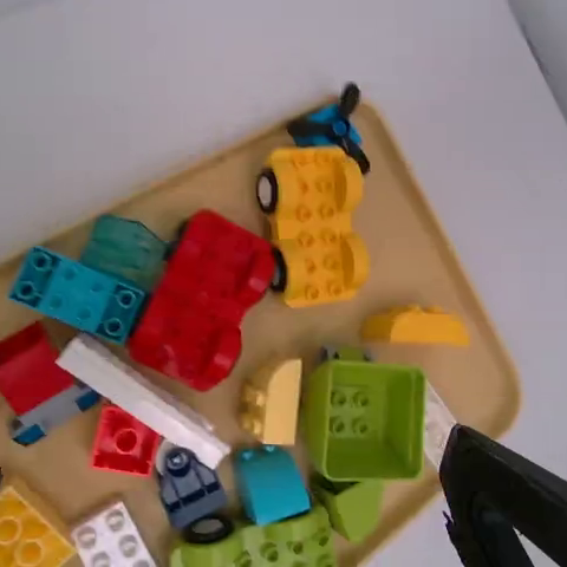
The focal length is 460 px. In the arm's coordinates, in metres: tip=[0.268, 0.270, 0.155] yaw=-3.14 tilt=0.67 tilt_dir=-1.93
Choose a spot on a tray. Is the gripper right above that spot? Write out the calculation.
Tray: pixel (406, 254)
Going straight down, the gripper lands at: (139, 402)
Gap right in the image ≈ 0.193 m
Gap up in the image ≈ 0.097 m
Image right, in the arm's axes = (cos(yaw), sin(yaw)) = (cos(-3.14), sin(-3.14)) = (-1.000, -0.002)
Image up, in the arm's axes = (-sin(yaw), cos(yaw)) = (0.002, -1.000)
Move = gap right × image right + gap up × image up = 0.193 × (-1.000, -0.002) + 0.097 × (0.002, -1.000) = (-0.193, -0.097) m
New position = tip + move = (0.268, 0.270) + (-0.193, -0.097) = (0.075, 0.173) m
Distance to move = √((-0.193)² + (-0.097)²) = 0.216 m
Lined up (within 0.02 m)? 0.216 ≥ 0.02, so no
